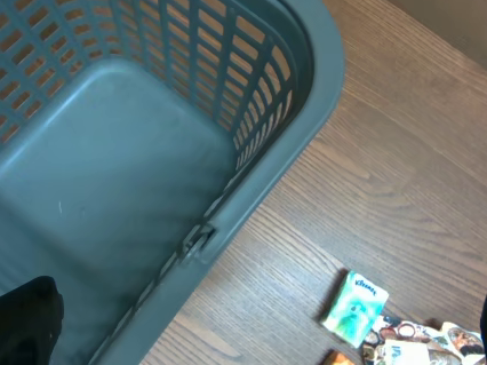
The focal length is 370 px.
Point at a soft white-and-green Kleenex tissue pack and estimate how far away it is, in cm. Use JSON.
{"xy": [359, 301], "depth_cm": 44.7}
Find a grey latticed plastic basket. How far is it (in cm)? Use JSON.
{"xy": [113, 89], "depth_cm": 46.7}
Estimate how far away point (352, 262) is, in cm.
48.0
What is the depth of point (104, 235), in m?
0.430
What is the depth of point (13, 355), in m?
0.075
